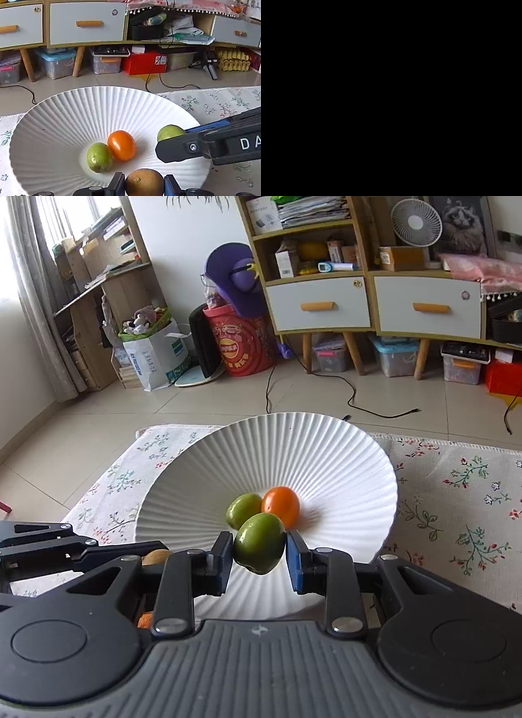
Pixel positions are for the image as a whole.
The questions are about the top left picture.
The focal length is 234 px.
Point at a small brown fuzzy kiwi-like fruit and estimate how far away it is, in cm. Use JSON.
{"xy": [144, 186], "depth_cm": 13.9}
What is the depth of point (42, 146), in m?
0.230
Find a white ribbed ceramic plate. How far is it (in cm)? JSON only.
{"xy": [50, 129], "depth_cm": 25.3}
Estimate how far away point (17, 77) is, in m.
1.012
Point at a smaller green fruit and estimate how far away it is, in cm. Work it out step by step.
Position in the image: (99, 157)
Edge pixels: (94, 143), (103, 172)
Apparent size = √((103 - 94)² + (172 - 143)²) = 30 px
True size ≈ 3.1 cm
Depth = focal length · true size / apparent size = 234 · 3.1 / 30 = 24.2 cm
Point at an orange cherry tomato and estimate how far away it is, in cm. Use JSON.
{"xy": [122, 145], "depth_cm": 24.5}
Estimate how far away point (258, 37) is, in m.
1.416
